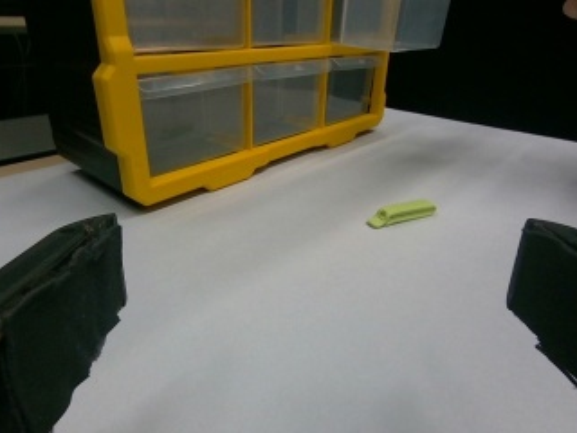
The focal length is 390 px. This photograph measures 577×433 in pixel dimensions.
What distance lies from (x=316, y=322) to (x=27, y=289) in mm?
171

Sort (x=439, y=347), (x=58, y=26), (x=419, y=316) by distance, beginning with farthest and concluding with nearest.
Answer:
1. (x=58, y=26)
2. (x=419, y=316)
3. (x=439, y=347)

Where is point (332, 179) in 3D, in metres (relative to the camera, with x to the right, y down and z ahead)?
(0.045, -0.038, 0.404)

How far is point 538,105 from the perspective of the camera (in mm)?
650

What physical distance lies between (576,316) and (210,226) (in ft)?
0.848

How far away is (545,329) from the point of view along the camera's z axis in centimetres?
8.5

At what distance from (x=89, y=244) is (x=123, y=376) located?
0.127 m

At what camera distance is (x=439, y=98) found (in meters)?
0.754

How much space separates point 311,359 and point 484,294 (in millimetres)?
122

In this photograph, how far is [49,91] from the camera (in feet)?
1.159

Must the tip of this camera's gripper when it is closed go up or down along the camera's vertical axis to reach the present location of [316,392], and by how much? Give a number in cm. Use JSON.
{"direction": "down", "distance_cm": 7.2}

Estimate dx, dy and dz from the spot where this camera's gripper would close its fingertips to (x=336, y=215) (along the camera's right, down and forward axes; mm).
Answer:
(33, -8, 217)

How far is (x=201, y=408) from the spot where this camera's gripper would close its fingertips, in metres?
0.101

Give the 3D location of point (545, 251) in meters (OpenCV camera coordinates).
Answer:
(0.054, 0.007, 0.083)

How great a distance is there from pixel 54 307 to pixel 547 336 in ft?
0.323

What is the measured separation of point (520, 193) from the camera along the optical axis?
0.384 m

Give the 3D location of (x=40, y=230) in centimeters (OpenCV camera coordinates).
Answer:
(-19.0, 1.0, 29.3)

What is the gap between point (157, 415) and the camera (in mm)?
162

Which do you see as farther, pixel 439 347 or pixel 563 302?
pixel 439 347

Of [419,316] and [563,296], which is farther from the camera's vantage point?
[419,316]

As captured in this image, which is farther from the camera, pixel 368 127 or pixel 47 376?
pixel 368 127

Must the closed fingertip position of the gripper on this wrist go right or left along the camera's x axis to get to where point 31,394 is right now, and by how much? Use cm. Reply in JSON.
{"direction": "left", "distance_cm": 4.8}

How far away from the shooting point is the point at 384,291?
0.242m

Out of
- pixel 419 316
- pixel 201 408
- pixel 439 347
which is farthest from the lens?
pixel 419 316

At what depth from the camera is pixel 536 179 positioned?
42.1cm

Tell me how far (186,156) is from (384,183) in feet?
0.643

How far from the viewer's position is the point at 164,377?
0.589 ft
